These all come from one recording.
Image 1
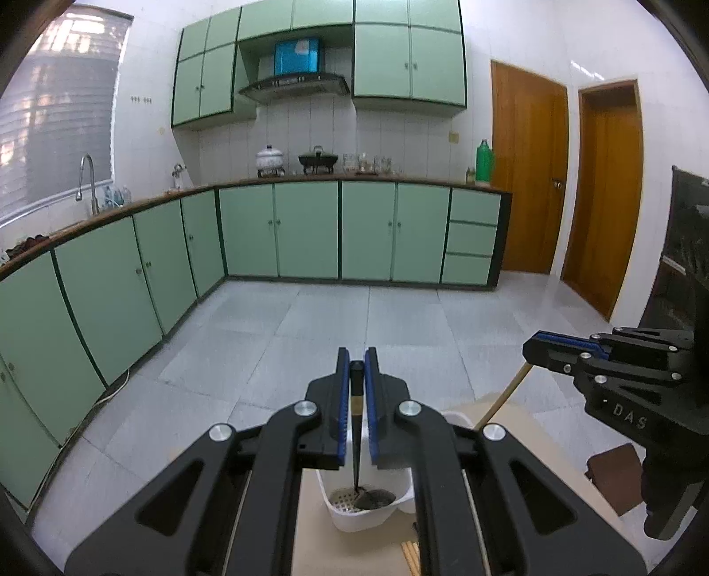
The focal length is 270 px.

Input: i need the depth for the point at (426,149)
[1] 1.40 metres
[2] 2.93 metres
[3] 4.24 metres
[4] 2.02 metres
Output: 4
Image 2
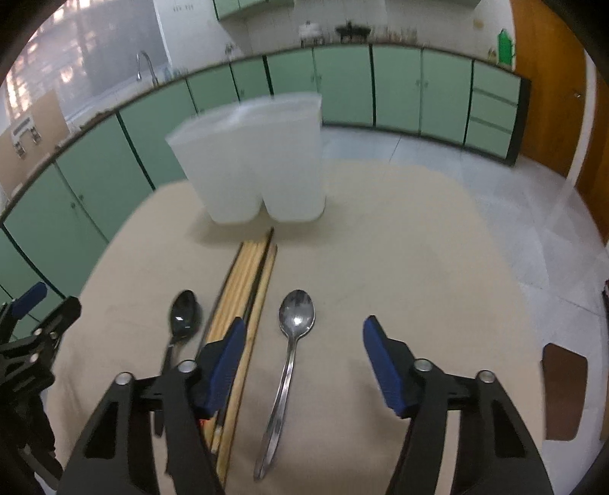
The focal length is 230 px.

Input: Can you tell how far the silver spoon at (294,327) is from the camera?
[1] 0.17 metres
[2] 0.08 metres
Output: 1
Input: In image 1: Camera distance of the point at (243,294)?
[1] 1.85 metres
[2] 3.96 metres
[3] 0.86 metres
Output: 1
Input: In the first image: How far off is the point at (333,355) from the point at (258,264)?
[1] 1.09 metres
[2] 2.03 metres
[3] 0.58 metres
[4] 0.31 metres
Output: 1
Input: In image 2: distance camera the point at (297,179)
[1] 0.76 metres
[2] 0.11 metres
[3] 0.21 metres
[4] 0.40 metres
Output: 3
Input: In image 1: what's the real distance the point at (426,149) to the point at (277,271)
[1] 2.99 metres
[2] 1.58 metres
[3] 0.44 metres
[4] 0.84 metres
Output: 2
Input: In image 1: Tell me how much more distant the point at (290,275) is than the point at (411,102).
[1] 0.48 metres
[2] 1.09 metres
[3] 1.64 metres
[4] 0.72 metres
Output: 1
